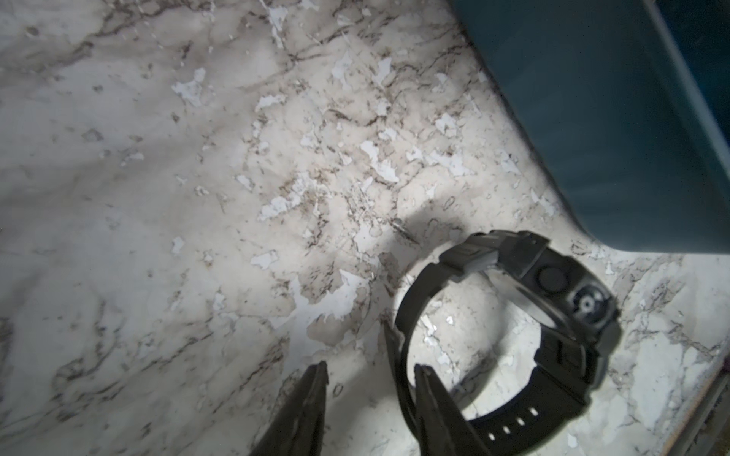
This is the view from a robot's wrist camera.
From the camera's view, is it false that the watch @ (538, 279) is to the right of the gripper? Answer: no
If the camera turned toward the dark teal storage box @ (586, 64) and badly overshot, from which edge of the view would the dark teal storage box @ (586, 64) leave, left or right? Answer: left
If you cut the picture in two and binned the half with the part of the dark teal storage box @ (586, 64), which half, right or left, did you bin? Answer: right
